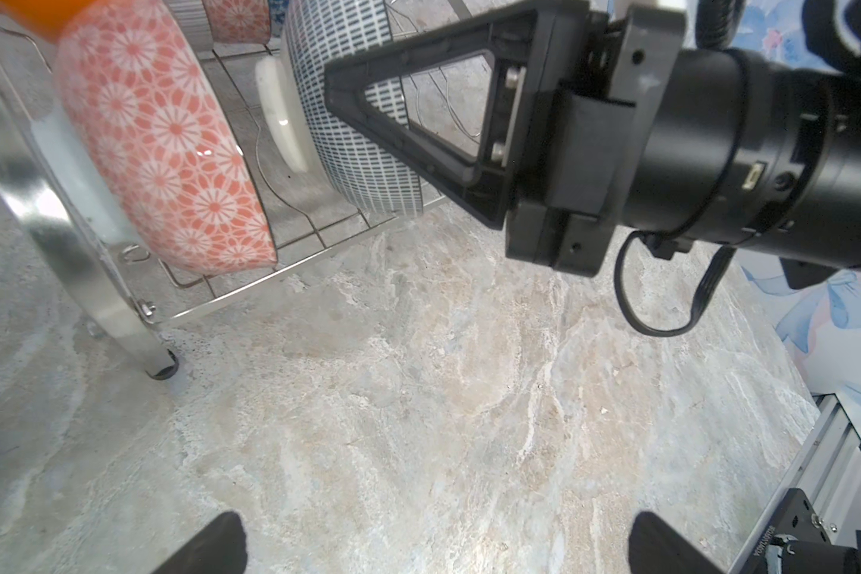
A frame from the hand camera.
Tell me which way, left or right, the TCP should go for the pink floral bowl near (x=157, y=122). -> I'd say left.
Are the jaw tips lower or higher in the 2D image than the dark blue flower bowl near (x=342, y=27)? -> The jaw tips are lower in the 2D image.
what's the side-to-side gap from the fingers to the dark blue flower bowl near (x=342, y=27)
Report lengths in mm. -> About 34mm to the left, I think.
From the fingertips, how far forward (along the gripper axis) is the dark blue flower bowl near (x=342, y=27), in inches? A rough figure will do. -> 4in.
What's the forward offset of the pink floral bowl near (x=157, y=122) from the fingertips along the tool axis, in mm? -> I'd say 86mm.
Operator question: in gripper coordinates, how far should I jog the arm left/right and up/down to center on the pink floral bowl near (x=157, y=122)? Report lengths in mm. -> Go 94mm to the left and 78mm up.
